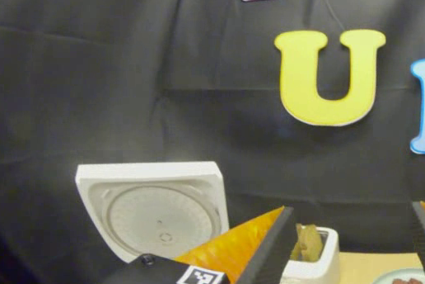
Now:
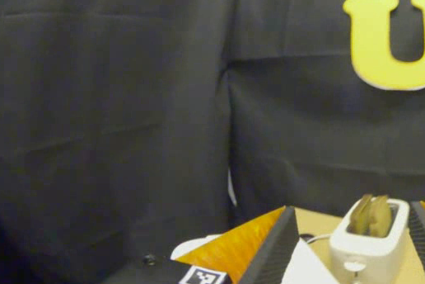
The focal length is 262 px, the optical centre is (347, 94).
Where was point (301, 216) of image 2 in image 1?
hidden
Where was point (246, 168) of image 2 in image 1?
hidden
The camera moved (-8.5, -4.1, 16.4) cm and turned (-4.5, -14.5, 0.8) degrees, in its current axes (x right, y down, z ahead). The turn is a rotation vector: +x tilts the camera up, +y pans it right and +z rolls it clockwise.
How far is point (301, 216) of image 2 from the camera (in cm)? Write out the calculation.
Match in image 1: hidden, so can't triangulate
Depth by eye: about 75.6 cm
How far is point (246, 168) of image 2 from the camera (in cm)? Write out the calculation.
Match in image 1: hidden, so can't triangulate
Depth by eye: about 88.8 cm
